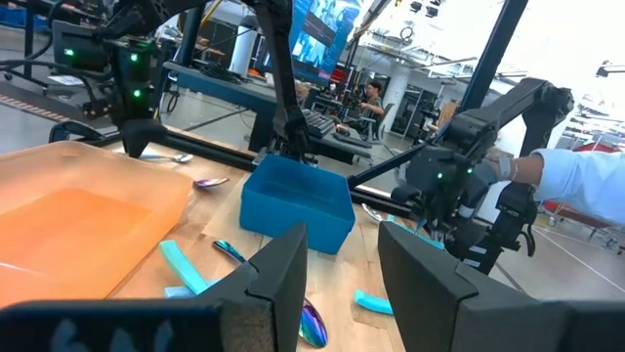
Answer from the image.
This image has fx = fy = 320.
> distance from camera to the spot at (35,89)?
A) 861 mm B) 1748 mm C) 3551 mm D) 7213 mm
C)
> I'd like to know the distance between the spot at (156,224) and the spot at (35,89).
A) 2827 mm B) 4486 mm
B)
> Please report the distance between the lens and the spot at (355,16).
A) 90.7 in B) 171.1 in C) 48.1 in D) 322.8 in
C)
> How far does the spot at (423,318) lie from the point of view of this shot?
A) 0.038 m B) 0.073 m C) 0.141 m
B)
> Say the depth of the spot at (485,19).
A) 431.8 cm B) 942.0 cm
A)
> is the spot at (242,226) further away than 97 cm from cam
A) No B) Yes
A)
